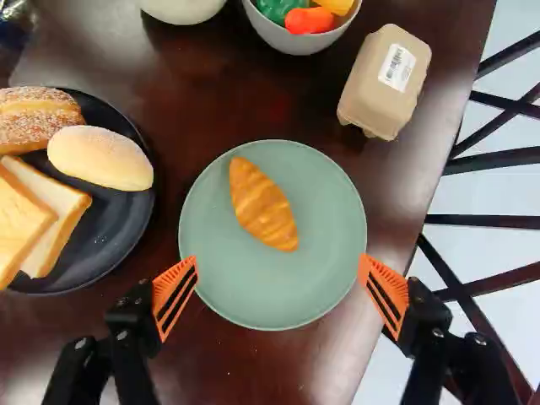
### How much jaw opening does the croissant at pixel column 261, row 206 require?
roughly 0.068 m

